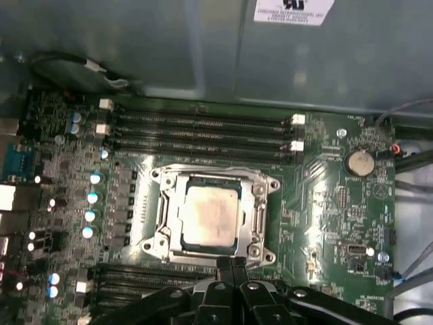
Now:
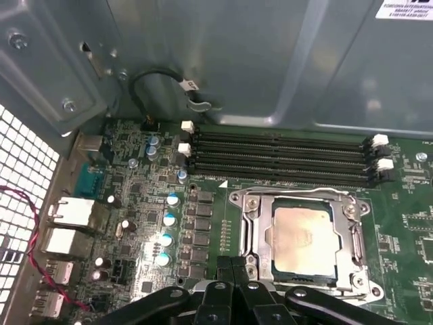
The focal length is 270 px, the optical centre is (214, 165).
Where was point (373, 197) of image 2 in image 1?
[286, 174]
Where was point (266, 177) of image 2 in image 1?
[186, 154]
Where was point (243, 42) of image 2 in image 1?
[130, 34]
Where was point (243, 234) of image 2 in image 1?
[160, 210]
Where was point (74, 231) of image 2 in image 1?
[1, 215]
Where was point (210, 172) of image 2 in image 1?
[133, 149]
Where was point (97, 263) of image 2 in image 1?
[30, 237]
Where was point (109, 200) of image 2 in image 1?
[36, 181]
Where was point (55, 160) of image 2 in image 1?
out of view
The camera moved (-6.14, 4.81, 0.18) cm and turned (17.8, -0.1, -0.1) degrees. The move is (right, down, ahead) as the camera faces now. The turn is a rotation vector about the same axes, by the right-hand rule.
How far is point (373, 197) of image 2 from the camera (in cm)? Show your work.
Match in image 1: (286, 174)
Lens distortion: small
With the camera's turn undone = (286, 174) rotated by (-17.8, 0.1, 0.1) degrees = (291, 262)
Parallax in x = 291 - 373 = -82 px
Pixels from centre = 291 - 214 = 77 px
Depth = (focal length × move right - pixels from centre × move ahead) / parallax = (270 × (-6.14) - 77 × 0.18) / (-82) = (-1657.8 - 13.86) / (-82) = -1671.66 / (-82) = 20.4 cm
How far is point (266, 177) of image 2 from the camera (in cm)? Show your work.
Match in image 1: (186, 154)
Lens distortion: small
With the camera's turn undone = (186, 154) rotated by (-17.8, 0.1, 0.1) degrees = (185, 240)
Parallax in x = 185 - 266 = -81 px
Pixels from centre = 185 - 214 = -29 px
Depth = (focal length × move right - pixels from centre × move ahead) / parallax = (270 × (-6.14) - (-29) × 0.18) / (-81) = (-1657.8 - (-5.22)) / (-81) = -1652.58 / (-81) = 20.4 cm
